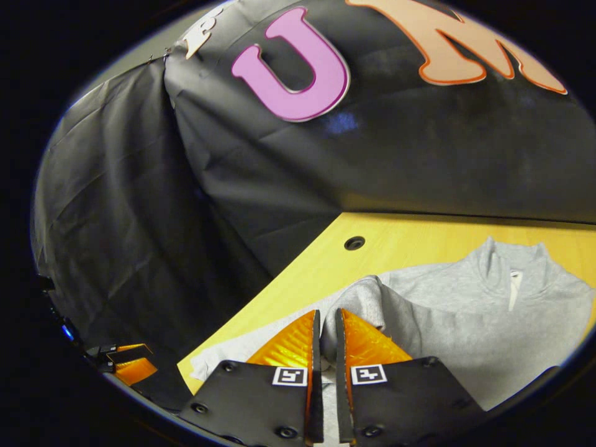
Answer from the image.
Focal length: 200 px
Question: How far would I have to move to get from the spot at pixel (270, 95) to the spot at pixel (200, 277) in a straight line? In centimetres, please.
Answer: 70.8 centimetres

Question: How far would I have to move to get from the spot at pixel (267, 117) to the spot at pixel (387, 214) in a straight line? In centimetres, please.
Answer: 44.0 centimetres

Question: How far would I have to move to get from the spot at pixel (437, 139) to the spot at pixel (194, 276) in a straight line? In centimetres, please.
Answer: 85.4 centimetres

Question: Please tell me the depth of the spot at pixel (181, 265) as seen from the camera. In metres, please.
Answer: 0.632 metres

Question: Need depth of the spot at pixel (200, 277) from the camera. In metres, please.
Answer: 0.669 metres

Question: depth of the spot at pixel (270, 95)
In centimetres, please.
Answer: 39.5 centimetres

